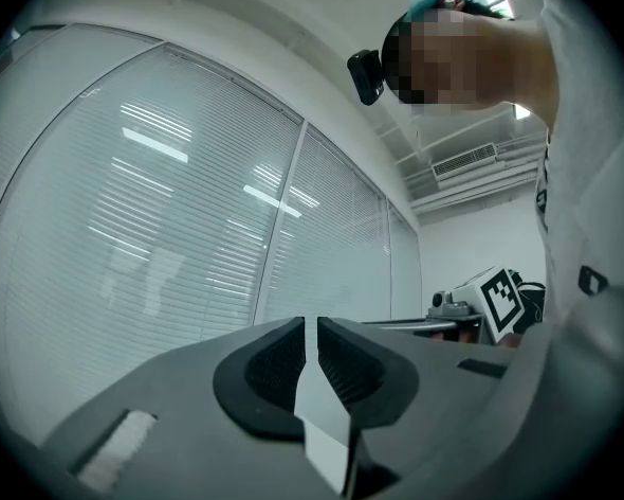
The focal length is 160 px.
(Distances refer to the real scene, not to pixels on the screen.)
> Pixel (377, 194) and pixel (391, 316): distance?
Best guess: 95.8 cm.
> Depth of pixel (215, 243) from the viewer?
The camera is 45.6 cm from pixel (215, 243).
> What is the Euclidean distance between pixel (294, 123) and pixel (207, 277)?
It's about 90.7 cm.
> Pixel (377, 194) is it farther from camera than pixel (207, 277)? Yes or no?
yes
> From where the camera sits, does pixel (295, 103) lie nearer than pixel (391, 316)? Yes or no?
yes
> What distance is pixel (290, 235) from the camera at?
It's about 63.5 cm away.
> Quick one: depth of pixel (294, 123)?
Roughly 76.4 cm.
